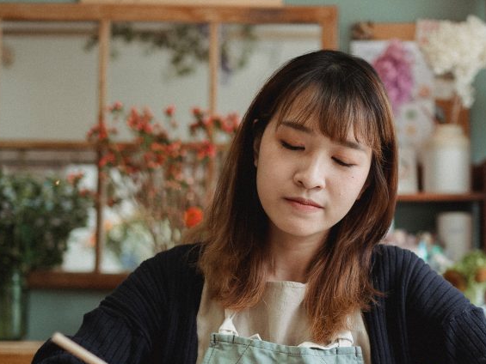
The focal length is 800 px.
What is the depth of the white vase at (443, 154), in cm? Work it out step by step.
Edge pixels: (446, 123), (446, 194)
True size ≈ 25.0 cm
Size in pixels = 194 - 123 = 71 px
Distance = focal length · true size / size in pixels = 800 · 25.0 / 71 = 281.7 cm
